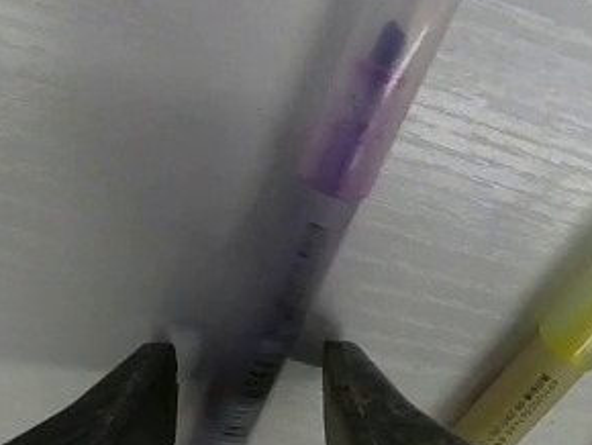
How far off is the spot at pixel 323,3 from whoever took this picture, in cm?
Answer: 11.6 centimetres
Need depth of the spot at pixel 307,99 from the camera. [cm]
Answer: 12.4 centimetres
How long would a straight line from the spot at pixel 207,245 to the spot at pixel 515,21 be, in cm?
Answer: 6.0 centimetres
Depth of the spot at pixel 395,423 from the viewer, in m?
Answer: 0.099 metres
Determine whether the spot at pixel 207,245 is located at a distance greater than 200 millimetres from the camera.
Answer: No
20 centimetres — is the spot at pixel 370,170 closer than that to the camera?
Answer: Yes
